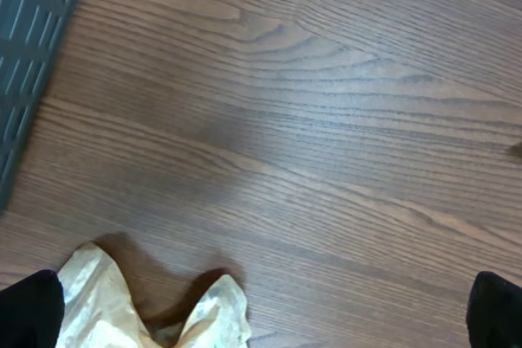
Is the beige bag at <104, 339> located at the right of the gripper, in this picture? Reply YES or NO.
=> NO.
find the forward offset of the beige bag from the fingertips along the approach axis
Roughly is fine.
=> About 143 millimeters.
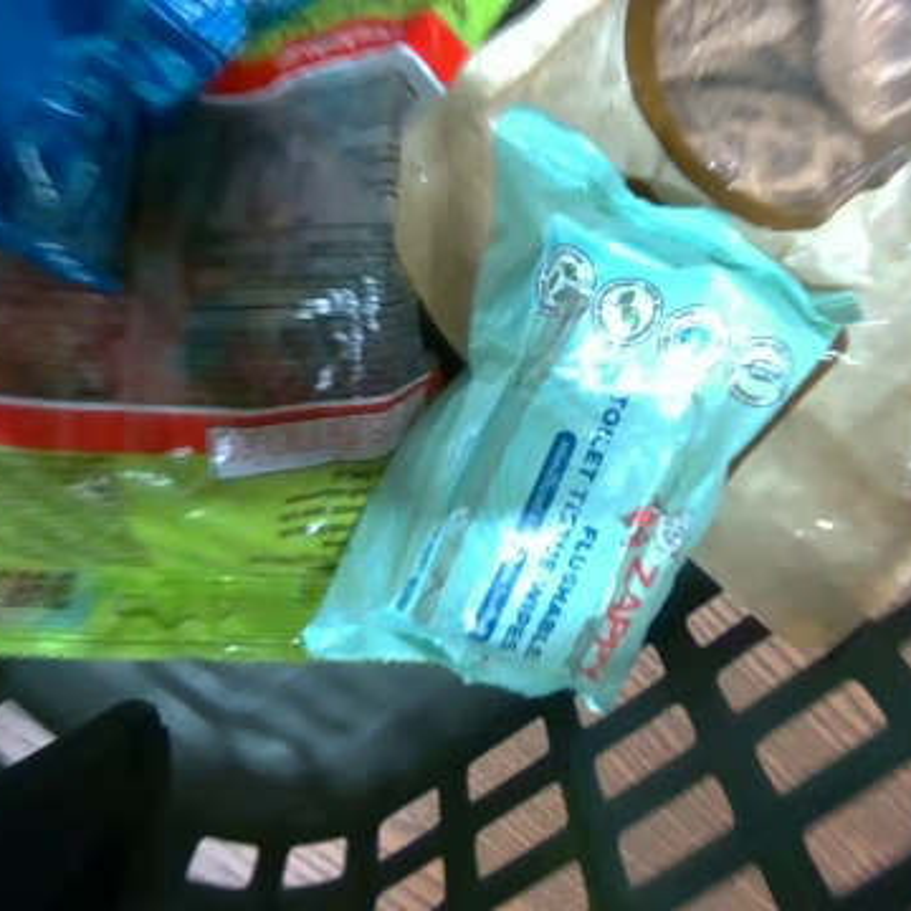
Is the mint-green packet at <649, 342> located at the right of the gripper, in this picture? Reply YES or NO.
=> YES.
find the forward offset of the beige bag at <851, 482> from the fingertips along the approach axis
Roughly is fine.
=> About 97 millimeters.
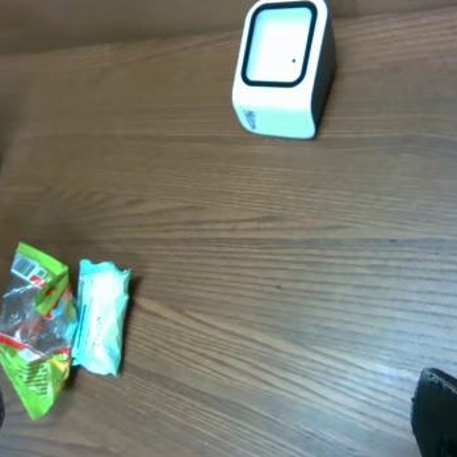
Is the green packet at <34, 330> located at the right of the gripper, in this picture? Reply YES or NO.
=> NO.
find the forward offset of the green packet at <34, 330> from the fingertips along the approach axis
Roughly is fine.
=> About 318 millimeters.
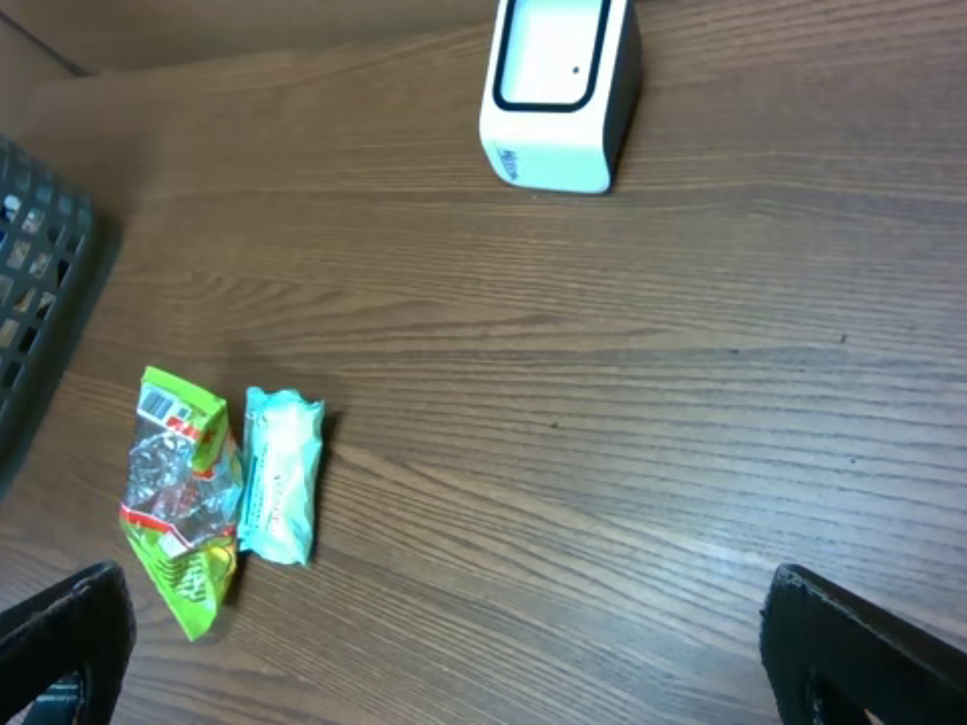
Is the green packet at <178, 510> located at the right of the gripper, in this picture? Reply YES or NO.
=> NO.
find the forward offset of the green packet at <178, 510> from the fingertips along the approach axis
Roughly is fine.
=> About 308 millimeters.
